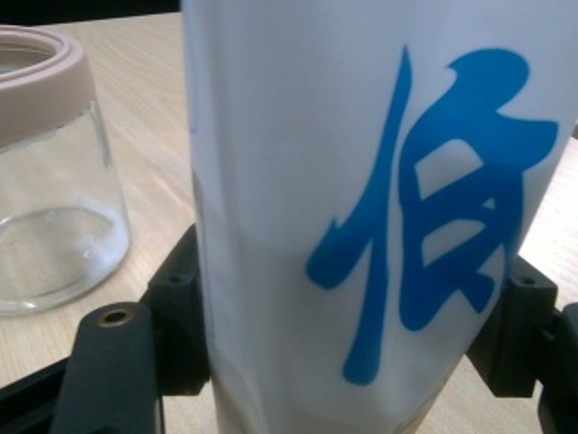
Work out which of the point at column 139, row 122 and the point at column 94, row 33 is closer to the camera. point at column 139, row 122
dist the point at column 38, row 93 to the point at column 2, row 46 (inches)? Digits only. 2.3
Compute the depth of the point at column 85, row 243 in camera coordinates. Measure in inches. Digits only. 6.4
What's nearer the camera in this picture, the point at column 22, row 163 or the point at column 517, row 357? point at column 517, row 357
